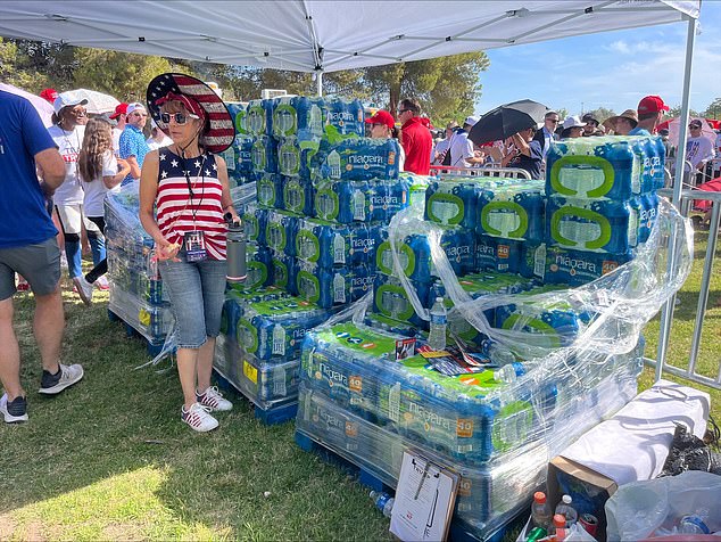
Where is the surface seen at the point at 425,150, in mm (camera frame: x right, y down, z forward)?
(810, -1487, 6848)

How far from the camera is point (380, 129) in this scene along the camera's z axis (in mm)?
7141

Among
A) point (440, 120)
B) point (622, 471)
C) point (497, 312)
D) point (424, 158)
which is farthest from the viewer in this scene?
point (440, 120)

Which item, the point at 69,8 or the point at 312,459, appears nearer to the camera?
the point at 312,459

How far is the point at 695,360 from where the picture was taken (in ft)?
12.0

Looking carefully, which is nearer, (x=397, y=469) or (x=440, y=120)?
(x=397, y=469)

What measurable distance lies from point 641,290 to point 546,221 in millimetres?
631

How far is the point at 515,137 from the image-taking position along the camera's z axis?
6.98 meters

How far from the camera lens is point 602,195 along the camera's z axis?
288cm

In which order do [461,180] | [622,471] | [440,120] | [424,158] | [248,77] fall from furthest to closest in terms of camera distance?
[440,120] > [248,77] > [424,158] > [461,180] > [622,471]

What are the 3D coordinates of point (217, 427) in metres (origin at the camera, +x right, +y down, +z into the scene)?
(-0.91, 0.99, 3.51)

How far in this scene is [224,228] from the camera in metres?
3.49

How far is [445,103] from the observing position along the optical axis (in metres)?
32.4

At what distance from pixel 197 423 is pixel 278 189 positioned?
1841 mm

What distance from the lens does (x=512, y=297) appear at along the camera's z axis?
2.93 metres

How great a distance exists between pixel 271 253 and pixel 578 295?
243 centimetres

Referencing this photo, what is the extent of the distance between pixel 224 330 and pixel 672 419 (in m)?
2.85

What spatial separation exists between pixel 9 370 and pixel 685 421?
4097 millimetres

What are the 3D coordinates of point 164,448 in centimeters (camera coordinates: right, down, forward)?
(-117, 106, 331)

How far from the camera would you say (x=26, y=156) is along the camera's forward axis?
350 centimetres

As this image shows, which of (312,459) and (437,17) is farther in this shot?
(437,17)

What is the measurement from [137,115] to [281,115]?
318 cm

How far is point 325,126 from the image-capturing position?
3916 millimetres
